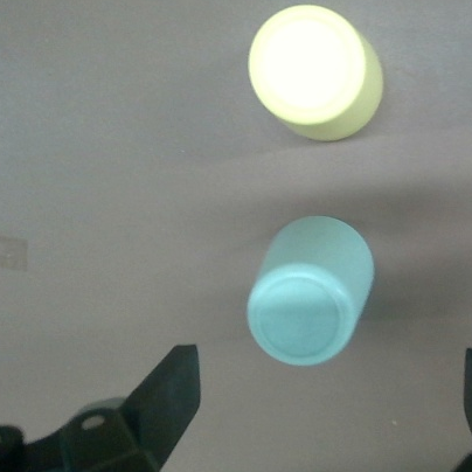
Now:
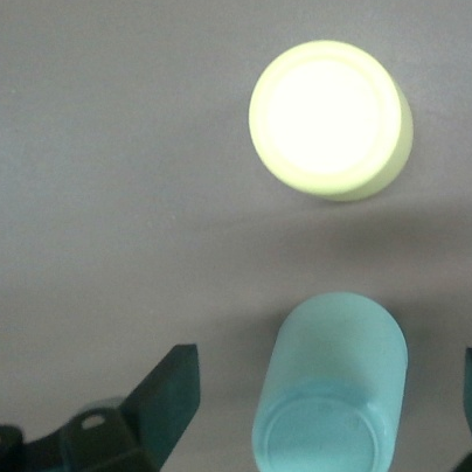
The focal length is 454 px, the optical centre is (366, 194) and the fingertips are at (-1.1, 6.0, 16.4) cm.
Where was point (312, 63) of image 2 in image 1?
[297, 23]
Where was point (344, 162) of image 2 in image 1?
[320, 100]
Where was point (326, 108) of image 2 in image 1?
[308, 58]
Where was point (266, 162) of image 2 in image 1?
[262, 99]
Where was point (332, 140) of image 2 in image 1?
[312, 83]
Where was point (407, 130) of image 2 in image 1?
[373, 79]
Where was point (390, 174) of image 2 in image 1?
[360, 115]
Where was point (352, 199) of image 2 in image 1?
[330, 137]
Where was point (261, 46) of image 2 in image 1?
[257, 8]
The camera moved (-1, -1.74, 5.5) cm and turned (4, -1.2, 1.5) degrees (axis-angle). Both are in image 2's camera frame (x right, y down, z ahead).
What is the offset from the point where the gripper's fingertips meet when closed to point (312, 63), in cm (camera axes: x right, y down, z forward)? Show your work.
In image 1: (297, 23)
Lens distortion: small
Corrected for the turn = (297, 23) rotated by (-4, 1.2, -1.5) degrees = (304, 60)
Parallax in x = 304 - 312 = -8 px, too small to triangulate
Depth: about 16.1 cm
Right of the camera = (x - centre x) * depth / focal length = (312 - 366) * 16.1 / 454 = -1.9 cm
Down from the camera = (y - centre y) * depth / focal length = (63 - 194) * 16.1 / 454 = -4.6 cm
From the fingertips = (right, down, depth) - fingertips = (-1.9, -4.6, 16.1) - (-1.1, 6.0, 16.4) = (-0.8, -10.6, -0.3) cm
Between the fingers? no
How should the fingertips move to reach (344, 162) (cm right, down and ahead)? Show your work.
In image 1: (320, 100)
Lens distortion: small
Corrected for the turn = (320, 100) rotated by (-4, 1.2, -1.5) degrees = (328, 134)
Parallax in y = 134 - 162 = -28 px
Pixels from centre = 134 - 194 = -60 px
Depth = (focal length * move down - pixels from centre * move ahead) / parallax = (454 * (-1.74) - (-60) * 5.5) / (-28) = (-789.96 - (-330)) / (-28) = -459.96 / (-28) = 16.4 cm
Right of the camera = (x - centre x) * depth / focal length = (344 - 366) * 16.4 / 454 = -0.8 cm
Down from the camera = (y - centre y) * depth / focal length = (162 - 194) * 16.4 / 454 = -1.2 cm
From the fingertips = (right, down, depth) - fingertips = (-0.8, -1.2, 16.4) - (-1.1, 6.0, 16.4) = (0.3, -7.2, 0.0) cm
Between the fingers? no
